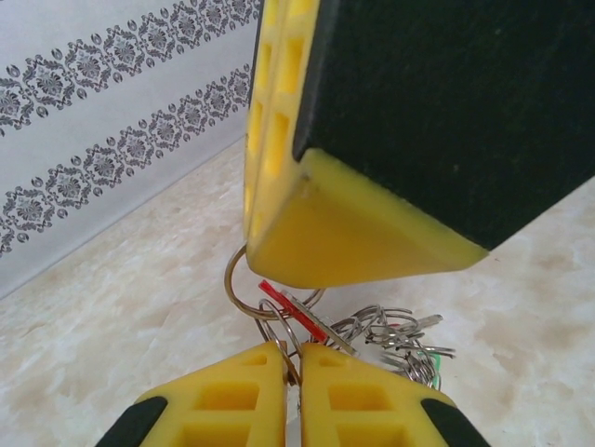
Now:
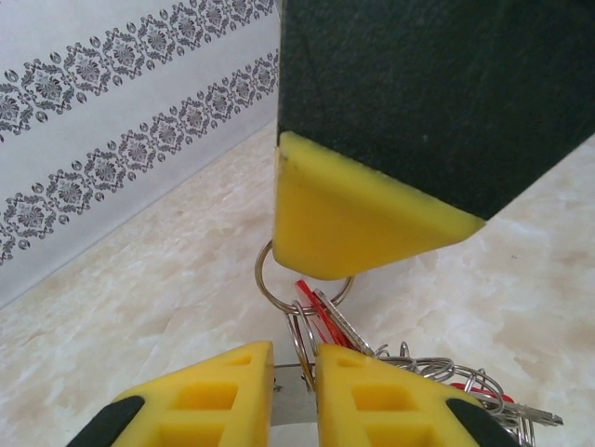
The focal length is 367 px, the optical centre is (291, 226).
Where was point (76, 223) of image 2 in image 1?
[74, 217]
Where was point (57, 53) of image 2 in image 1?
[58, 49]
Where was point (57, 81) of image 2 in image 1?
[58, 77]
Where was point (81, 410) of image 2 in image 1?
[82, 398]
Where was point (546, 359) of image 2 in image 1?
[521, 356]
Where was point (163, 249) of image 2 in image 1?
[161, 244]
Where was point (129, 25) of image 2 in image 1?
[130, 23]
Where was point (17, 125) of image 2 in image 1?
[17, 119]
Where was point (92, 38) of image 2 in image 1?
[93, 35]
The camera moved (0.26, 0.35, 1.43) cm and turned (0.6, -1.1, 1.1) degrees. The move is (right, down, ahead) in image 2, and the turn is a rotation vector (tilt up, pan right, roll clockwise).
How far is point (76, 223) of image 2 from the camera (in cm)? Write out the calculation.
Match in image 1: (74, 217)
Lens distortion: small
Corrected for the turn = (74, 217) rotated by (-0.6, 1.1, -1.1) degrees = (83, 225)
Parallax in x = 83 - 76 = 7 px, too small to triangulate
Estimated depth ≈ 54.9 cm
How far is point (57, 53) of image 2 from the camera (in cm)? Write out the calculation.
Match in image 1: (58, 49)
Lens distortion: small
Corrected for the turn = (58, 49) rotated by (-0.6, 1.1, -1.1) degrees = (66, 60)
Parallax in x = 66 - 57 = 9 px, too small to triangulate
Estimated depth ≈ 49.0 cm
